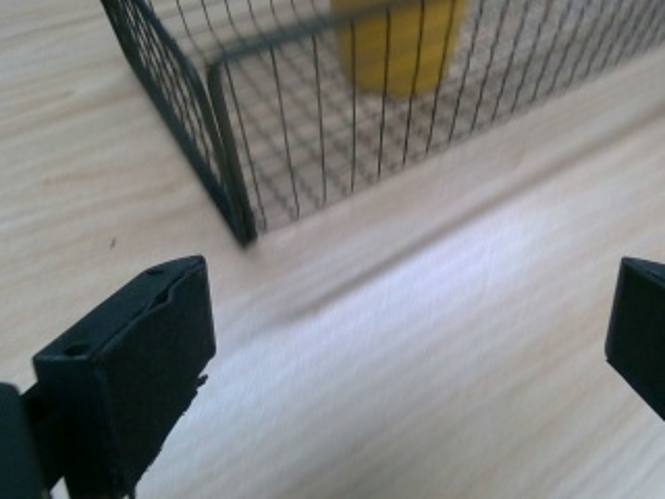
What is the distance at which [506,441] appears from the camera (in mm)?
137

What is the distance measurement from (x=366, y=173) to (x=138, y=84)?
0.433 feet

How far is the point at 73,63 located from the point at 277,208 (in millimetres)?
154

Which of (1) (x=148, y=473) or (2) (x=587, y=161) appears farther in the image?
(2) (x=587, y=161)

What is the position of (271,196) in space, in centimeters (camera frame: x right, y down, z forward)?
(-2.6, -2.2, 19.4)

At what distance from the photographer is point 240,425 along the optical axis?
0.469ft

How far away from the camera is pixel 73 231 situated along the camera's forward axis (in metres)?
0.187

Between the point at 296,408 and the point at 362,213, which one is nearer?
the point at 296,408

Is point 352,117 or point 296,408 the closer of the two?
point 296,408

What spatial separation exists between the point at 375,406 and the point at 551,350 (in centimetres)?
6.5

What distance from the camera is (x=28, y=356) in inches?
6.22

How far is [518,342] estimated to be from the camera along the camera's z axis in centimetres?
15.5

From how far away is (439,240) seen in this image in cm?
18.0

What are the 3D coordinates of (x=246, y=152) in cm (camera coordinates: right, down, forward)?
(-3.9, -4.4, 20.7)

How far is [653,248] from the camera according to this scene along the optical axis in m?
0.174

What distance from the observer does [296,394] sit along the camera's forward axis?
14.8 centimetres

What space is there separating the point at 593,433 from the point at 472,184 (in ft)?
0.352
